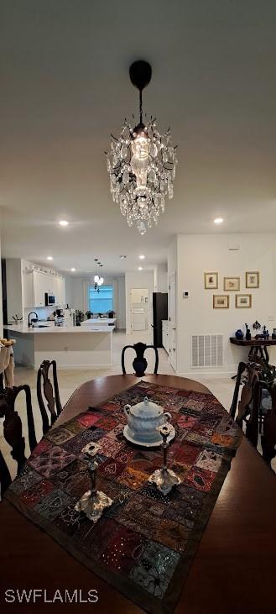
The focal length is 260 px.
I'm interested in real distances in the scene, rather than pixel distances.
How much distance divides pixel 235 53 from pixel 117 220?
2.68 metres

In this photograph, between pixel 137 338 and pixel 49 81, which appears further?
pixel 137 338

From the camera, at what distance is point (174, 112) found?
171cm

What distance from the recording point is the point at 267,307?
15.7ft

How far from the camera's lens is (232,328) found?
4.79 meters

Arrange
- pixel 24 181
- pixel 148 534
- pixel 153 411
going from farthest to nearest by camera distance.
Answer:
pixel 24 181 → pixel 153 411 → pixel 148 534

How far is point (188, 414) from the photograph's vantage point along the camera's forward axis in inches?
64.4

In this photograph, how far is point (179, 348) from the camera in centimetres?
478

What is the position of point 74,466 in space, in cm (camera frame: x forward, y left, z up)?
(113, 27, -68)

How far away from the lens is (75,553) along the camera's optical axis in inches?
29.0

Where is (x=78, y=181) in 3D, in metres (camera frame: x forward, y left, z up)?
(2.61, 0.59, 1.23)

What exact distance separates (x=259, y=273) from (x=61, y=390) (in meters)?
3.96

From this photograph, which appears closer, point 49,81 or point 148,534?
point 148,534

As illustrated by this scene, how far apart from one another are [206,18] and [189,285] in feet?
12.3

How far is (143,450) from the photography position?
124 cm

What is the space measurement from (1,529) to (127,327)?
31.4 ft

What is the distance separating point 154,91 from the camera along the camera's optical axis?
1510 millimetres

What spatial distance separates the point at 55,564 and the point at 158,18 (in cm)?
197

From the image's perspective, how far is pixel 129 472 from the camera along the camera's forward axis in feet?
3.54

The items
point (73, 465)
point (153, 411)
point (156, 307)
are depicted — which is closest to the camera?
point (73, 465)

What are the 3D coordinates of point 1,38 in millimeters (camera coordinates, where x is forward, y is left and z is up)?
(1198, 621, 1219)

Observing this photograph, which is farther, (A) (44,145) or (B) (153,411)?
(A) (44,145)

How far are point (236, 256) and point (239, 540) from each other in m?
4.50
